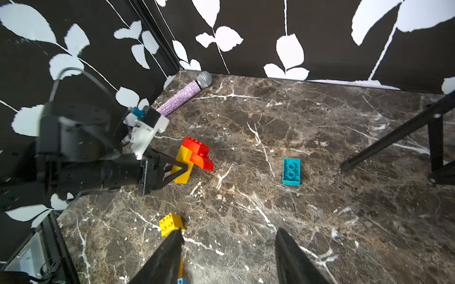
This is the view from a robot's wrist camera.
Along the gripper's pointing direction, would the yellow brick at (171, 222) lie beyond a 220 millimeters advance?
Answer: No
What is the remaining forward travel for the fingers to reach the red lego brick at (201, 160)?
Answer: Approx. 229 millimeters
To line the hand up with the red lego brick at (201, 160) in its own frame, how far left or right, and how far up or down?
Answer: Left: 53 millimeters; down: 90 millimeters
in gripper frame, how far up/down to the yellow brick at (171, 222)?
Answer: Down: 197 millimeters
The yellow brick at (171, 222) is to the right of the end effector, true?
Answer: No
